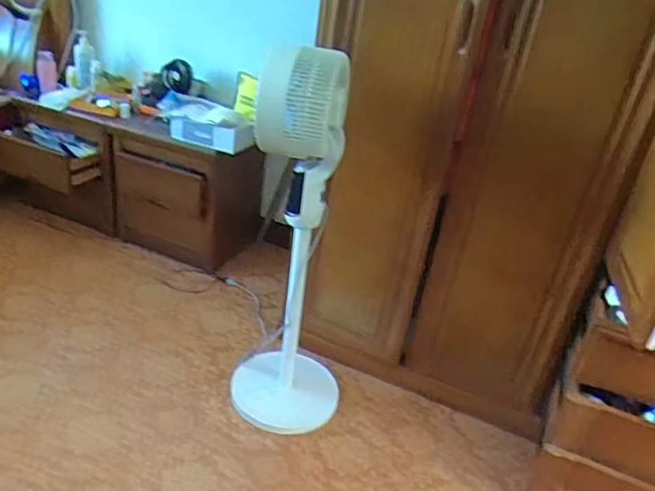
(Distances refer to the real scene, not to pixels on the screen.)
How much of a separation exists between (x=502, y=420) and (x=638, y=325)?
2.359ft

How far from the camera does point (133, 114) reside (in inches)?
81.73

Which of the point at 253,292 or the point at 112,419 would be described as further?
the point at 253,292

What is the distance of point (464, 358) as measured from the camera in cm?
167.9

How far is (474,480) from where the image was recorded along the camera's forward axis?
1.47m

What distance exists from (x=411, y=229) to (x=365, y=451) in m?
0.61

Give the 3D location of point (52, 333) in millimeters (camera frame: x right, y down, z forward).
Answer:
(-889, 284, 1738)

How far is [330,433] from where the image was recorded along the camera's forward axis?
1531 millimetres

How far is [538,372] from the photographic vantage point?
5.173 ft

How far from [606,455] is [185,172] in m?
1.51

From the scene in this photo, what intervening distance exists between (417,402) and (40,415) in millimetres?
1065

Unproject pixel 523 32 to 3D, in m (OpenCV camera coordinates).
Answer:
(0.407, -0.444, 1.179)

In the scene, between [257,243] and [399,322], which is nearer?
[399,322]

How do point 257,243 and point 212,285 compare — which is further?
point 257,243

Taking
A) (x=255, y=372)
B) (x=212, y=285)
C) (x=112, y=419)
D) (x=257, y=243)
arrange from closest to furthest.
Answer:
1. (x=112, y=419)
2. (x=255, y=372)
3. (x=212, y=285)
4. (x=257, y=243)

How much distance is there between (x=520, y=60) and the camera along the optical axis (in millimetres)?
1245

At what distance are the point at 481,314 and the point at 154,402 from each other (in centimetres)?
98.5

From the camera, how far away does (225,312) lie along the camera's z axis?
1.97m

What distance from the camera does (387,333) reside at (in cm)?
173.6

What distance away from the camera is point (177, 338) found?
181.2 centimetres

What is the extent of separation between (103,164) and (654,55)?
72.13 inches

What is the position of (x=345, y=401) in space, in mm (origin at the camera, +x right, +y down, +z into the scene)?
(52, 460, 1640)

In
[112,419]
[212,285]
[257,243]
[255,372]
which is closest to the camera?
[112,419]
